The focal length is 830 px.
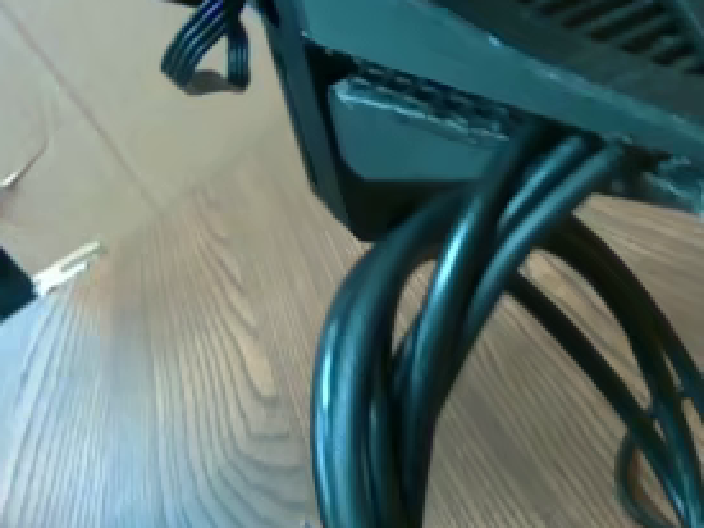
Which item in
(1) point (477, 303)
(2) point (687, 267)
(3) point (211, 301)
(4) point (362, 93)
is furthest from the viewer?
(3) point (211, 301)

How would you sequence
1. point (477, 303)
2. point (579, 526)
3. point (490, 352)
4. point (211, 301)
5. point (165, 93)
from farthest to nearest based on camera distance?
point (165, 93) > point (211, 301) > point (490, 352) > point (579, 526) > point (477, 303)

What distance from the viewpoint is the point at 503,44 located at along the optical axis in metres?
0.12

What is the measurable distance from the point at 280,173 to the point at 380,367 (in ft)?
2.28

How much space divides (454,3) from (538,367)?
0.889 ft

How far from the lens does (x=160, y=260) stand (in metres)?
0.78

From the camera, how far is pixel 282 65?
0.559ft

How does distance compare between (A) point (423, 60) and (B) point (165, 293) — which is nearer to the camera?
(A) point (423, 60)

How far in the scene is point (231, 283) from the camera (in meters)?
0.64

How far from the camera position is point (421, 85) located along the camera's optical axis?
0.14 meters

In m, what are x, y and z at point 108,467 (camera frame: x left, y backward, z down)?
(0.149, -0.520, 0.126)

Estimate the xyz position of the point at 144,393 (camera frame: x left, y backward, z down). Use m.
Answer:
(0.140, -0.576, 0.089)

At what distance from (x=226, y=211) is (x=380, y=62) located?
2.168 ft

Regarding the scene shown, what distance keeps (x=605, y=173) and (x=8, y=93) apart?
81.5cm

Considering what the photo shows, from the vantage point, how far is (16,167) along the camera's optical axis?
854mm

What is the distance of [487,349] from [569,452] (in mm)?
89

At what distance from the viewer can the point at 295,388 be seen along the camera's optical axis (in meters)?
0.47

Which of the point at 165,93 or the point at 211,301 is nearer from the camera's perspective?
the point at 211,301

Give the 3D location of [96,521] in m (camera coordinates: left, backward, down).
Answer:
(0.144, -0.475, 0.146)

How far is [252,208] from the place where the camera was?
0.75 metres

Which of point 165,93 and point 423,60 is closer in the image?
point 423,60

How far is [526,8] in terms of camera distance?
12.1 cm

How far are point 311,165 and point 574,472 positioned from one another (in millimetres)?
192
